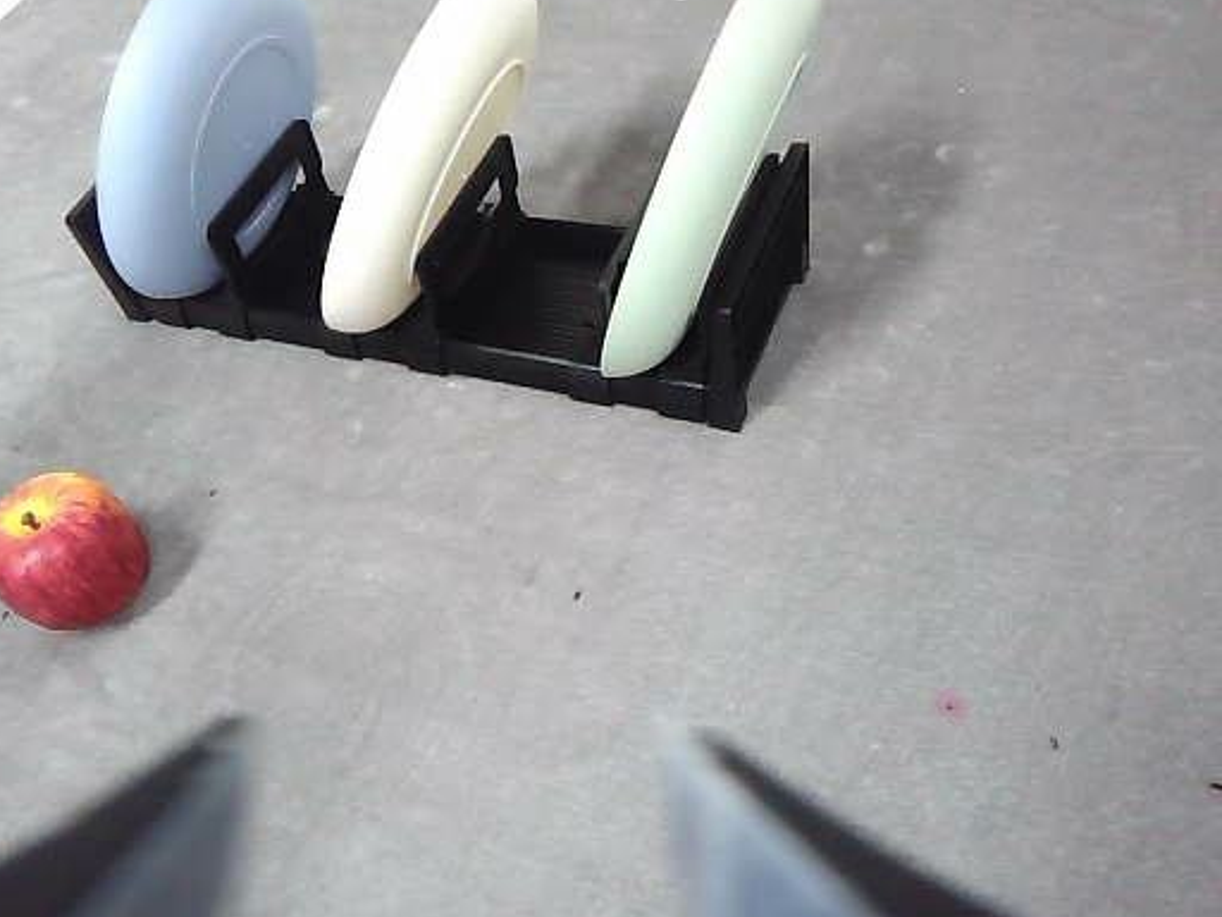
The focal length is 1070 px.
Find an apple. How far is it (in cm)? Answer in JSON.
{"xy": [65, 552], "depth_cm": 49.9}
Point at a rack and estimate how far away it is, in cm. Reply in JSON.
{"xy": [483, 297], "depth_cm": 60.9}
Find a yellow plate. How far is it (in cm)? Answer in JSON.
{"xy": [437, 142], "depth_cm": 46.0}
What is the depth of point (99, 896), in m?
0.098
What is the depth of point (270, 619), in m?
0.518
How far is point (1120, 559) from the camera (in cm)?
43.4
